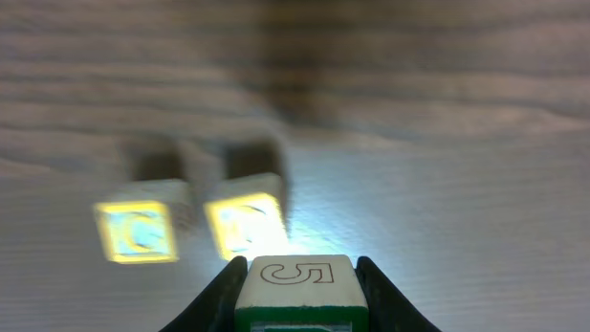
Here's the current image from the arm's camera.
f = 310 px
Input: Compute the depth of the spot at pixel (99,253) in camera coordinates.
Output: 178 mm
Input: Using depth, how far is the spot at pixel (218,36) from the spot at pixel (496,42)?
Output: 130 mm
Input: Camera-to-spot at pixel (218,36) range?
Output: 145 mm
Input: How far back from the lens is the spot at pixel (497,301)?
Output: 182 mm
